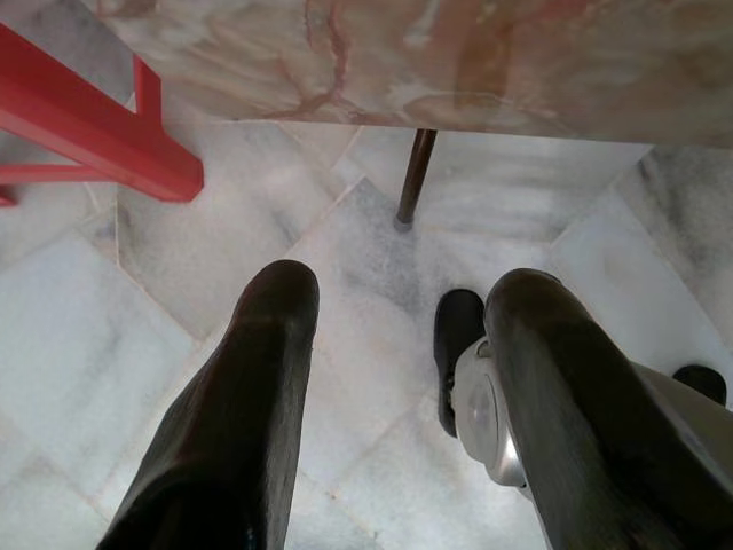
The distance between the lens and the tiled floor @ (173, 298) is 67.3 cm.
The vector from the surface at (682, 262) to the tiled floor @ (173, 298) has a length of 71.9 cm.
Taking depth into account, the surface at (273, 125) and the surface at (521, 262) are 40.3 cm apart.
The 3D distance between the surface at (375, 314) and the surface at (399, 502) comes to 26.4 cm.
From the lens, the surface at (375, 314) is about 65.3 cm away.
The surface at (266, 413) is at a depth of 6.2 cm.
